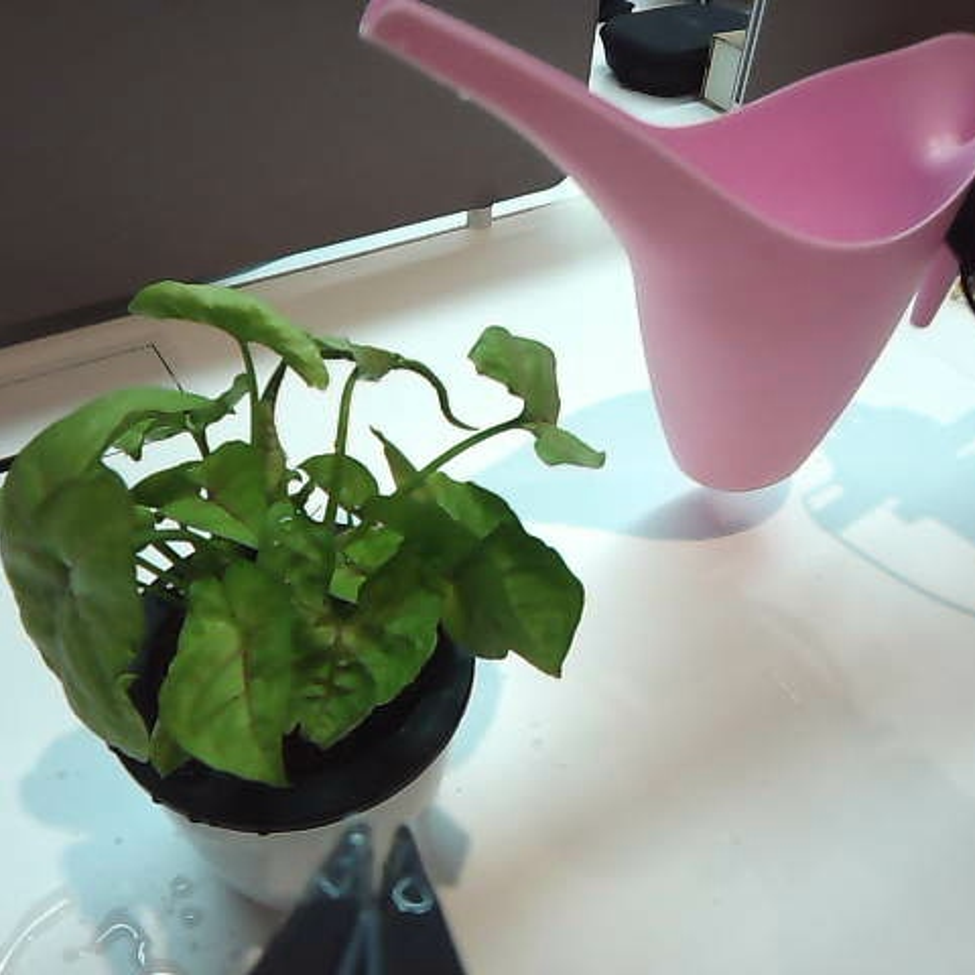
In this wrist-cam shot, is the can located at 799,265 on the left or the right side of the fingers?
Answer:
right
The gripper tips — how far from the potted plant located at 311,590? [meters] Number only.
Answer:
0.165
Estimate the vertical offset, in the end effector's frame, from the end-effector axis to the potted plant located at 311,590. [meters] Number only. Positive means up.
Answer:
-0.069
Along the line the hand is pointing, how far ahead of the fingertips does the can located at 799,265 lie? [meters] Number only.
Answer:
0.298
